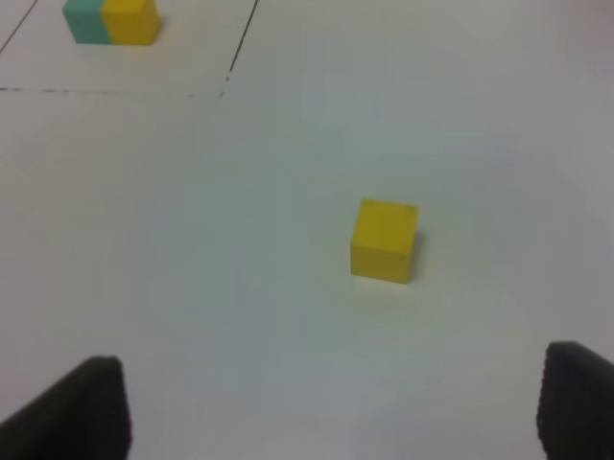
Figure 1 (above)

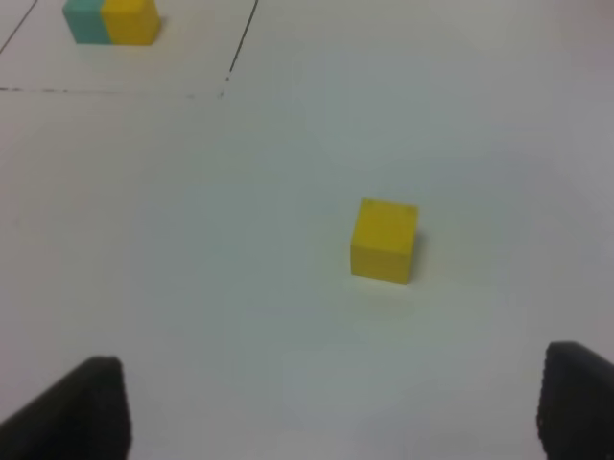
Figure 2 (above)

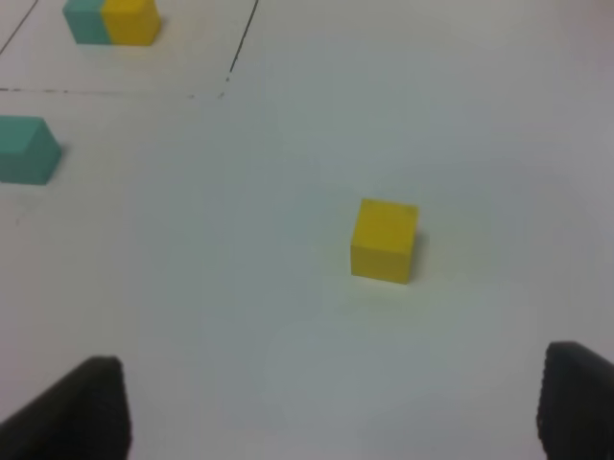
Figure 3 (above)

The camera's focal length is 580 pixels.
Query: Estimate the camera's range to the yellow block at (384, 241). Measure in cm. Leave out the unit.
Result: 38.8
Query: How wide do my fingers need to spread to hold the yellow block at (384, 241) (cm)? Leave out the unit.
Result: 4.0
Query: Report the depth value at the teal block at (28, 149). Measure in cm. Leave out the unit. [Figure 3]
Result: 46.3
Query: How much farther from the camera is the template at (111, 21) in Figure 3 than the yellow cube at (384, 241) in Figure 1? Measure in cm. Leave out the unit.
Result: 19.1
